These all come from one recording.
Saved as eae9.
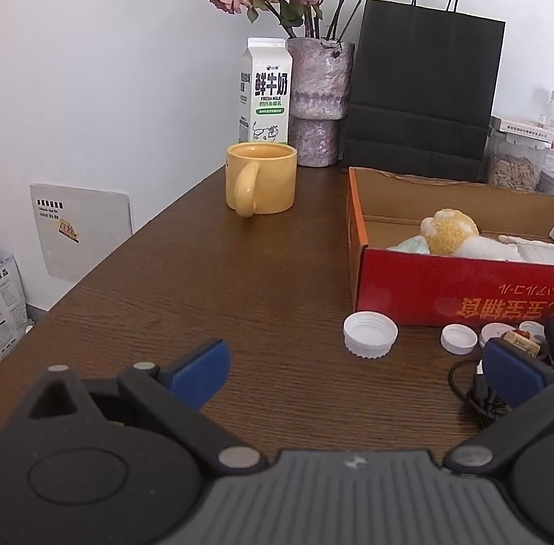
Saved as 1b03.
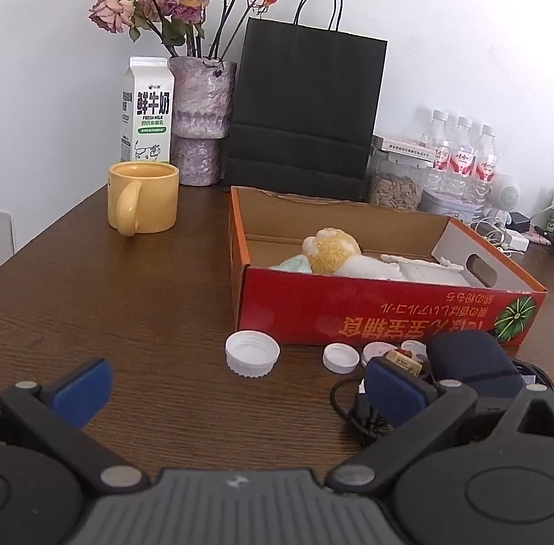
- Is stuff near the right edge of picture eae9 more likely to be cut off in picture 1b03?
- no
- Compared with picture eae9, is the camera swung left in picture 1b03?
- no
